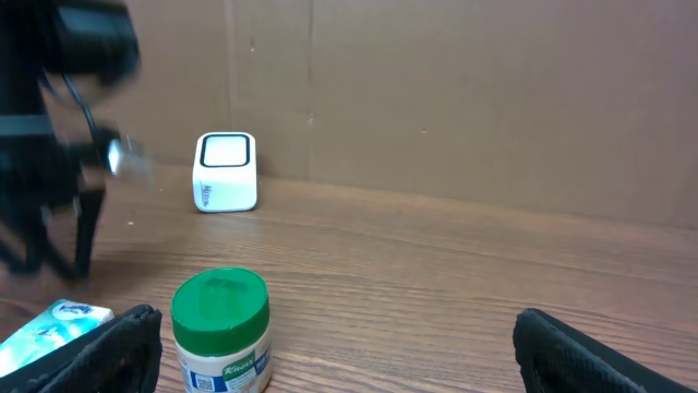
(1) from the fingertips, is the ribbed green screw lid at (221, 298) under 40 cm away
A. No
B. Yes
Solution: B. Yes
